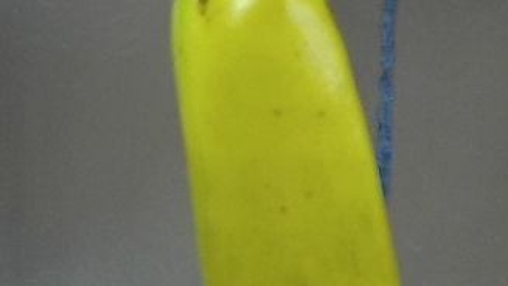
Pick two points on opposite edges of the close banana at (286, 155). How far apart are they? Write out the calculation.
Real size ≈ 3.3 cm
Edge pixels: (188, 169), (370, 145)
Size in pixels = √((370 - 188)² + (169 - 145)²) = 184 px
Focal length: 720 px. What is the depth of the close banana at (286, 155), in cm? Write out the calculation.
Distance from the camera = focal length · real size / size in pixels = 720 · 3.3 / 184 = 12.9 cm
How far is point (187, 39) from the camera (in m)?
0.132
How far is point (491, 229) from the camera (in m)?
0.371
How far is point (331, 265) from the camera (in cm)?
12.1
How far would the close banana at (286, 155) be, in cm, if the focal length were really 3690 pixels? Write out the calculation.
Distance from the camera = focal length · real size / size in pixels = 3690 · 3.3 / 184 = 66.2 cm
